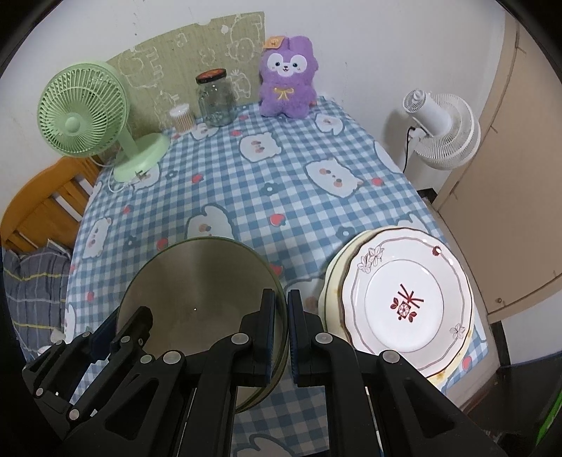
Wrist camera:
Input: What's the distance from my viewpoint to the white floor fan at pixel (443, 127)?
Options: 32.1 cm | 45.3 cm
Output: 45.3 cm
Input: How far back from the lens is the spot at (340, 85)?
Options: 51.2 cm | 81.0 cm
Output: 51.2 cm
Input: Which is closer: the blue checked tablecloth at pixel (281, 183), the spot at (243, 70)?
Options: the blue checked tablecloth at pixel (281, 183) | the spot at (243, 70)
Output: the blue checked tablecloth at pixel (281, 183)
